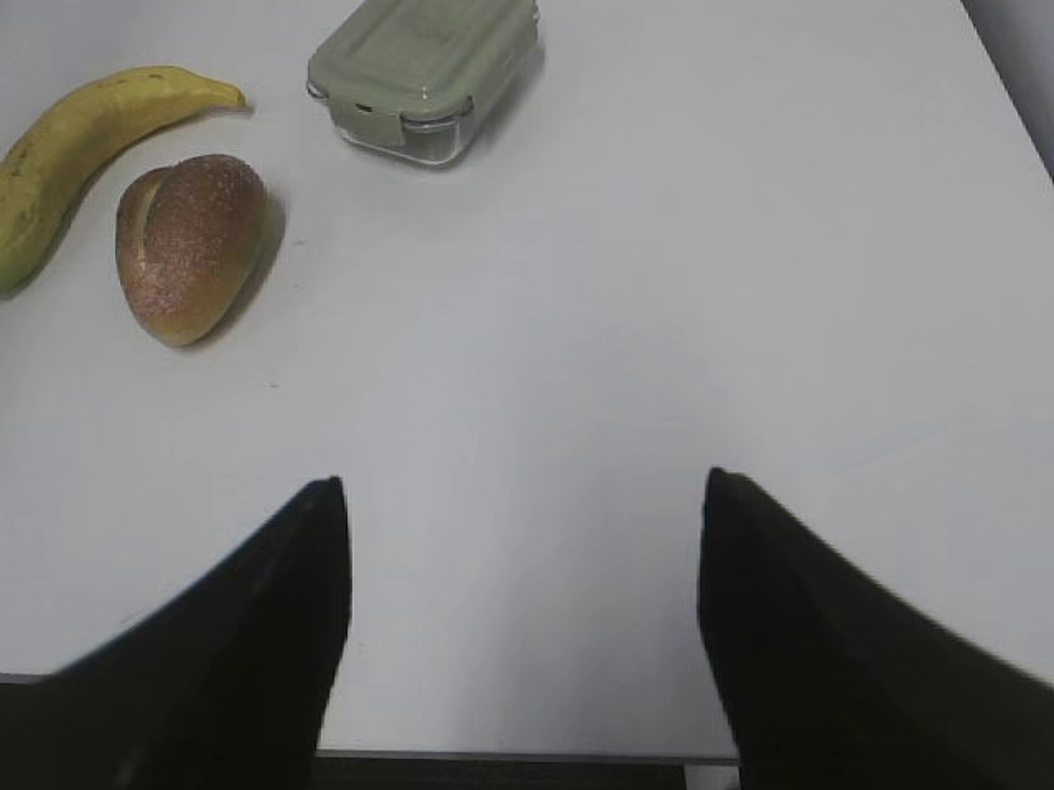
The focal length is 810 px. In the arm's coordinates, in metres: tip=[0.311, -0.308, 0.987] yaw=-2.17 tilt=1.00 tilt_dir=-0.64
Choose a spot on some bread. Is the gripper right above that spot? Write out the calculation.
Bread: at (190, 244)
Where the gripper would land: (480, 750)
Offset right in the image ≈ -0.141 m
Offset up in the image ≈ 0.214 m
Image right, in the arm's axes = (cos(yaw), sin(yaw)) = (cos(-2.17), sin(-2.17)) = (-0.564, -0.826)
Image up, in the arm's axes = (-sin(yaw), cos(yaw)) = (0.826, -0.564)
Move = offset right * image right + offset up * image up = -0.141 * (-0.564, -0.826) + 0.214 * (0.826, -0.564) = (0.256, -0.004) m
New position = tip + move = (0.311, -0.308) + (0.256, -0.004) = (0.567, -0.312) m
Length of the move = sqrt(0.256^2 + (-0.004)^2) = 0.256 m
Lined up (within 0.02 m)? 0.256 >= 0.02, so no
